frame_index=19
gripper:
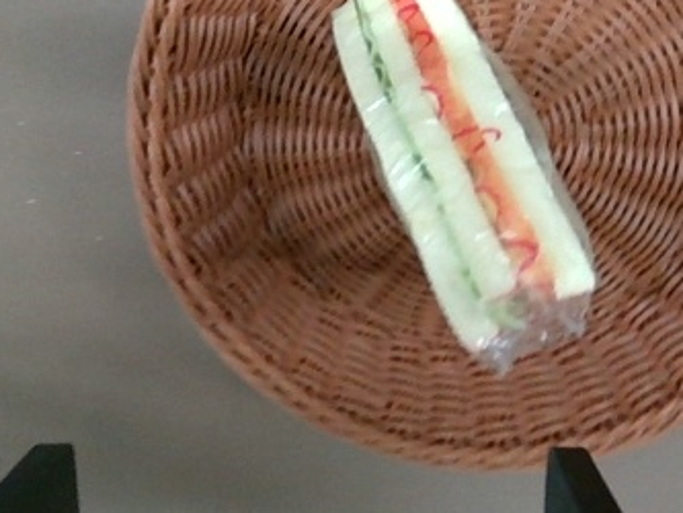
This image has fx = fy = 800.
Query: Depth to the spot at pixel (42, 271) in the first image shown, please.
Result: About 16.0in.
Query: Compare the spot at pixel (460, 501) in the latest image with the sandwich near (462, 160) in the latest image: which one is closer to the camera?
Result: The sandwich near (462, 160) in the latest image.
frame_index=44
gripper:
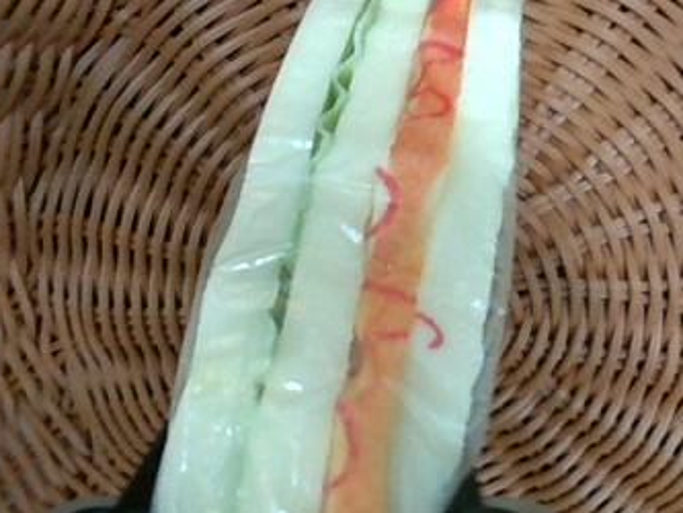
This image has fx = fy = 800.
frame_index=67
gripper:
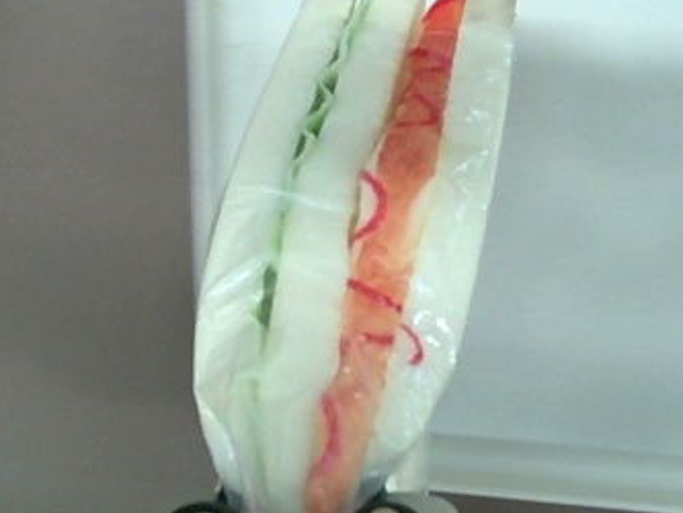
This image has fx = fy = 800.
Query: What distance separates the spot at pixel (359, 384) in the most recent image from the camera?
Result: About 5.0in.
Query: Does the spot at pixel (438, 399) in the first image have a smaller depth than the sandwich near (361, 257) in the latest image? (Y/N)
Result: N.
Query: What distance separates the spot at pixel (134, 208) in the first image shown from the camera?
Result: About 15.3in.
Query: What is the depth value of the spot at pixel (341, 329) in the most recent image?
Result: About 5.1in.
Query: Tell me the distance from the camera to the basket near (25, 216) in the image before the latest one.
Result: About 8.7in.
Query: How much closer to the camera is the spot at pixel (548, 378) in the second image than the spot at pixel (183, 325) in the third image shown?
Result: 3.6in.
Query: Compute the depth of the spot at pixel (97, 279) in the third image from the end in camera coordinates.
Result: About 16.0in.
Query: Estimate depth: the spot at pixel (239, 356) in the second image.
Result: About 5.3in.
